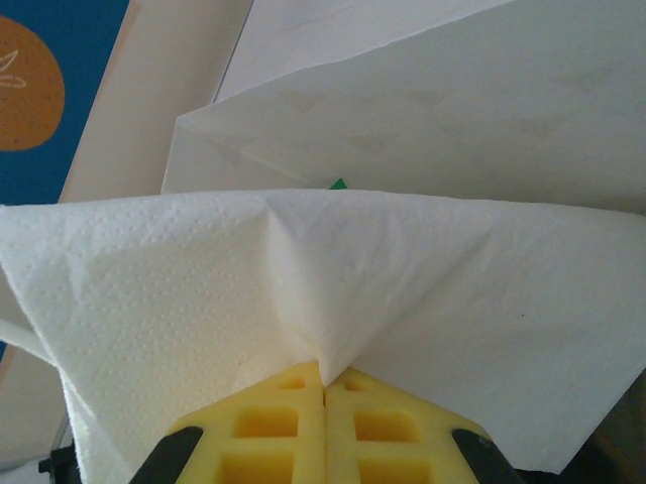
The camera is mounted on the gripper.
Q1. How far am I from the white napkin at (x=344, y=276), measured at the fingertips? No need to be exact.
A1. 3 cm

